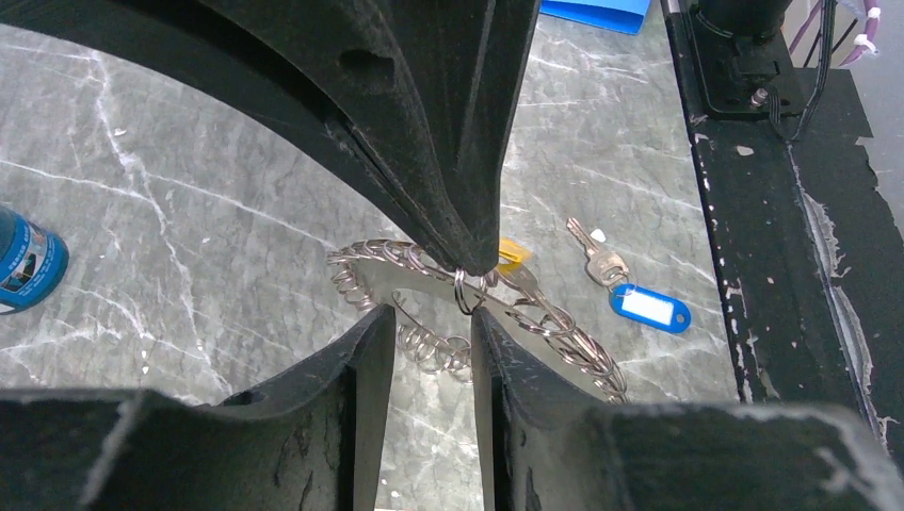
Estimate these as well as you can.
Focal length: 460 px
Operator: From the camera's view, is the claim 'the blue-tagged key @ (645, 306) is not left of the blue jar' mistaken?
A) yes
B) no
Robot: B
Operator: To swap the blue jar and the blue-tagged key @ (645, 306), which way should someone at the camera slide the blue-tagged key @ (645, 306), left or right?
A) right
B) left
Robot: B
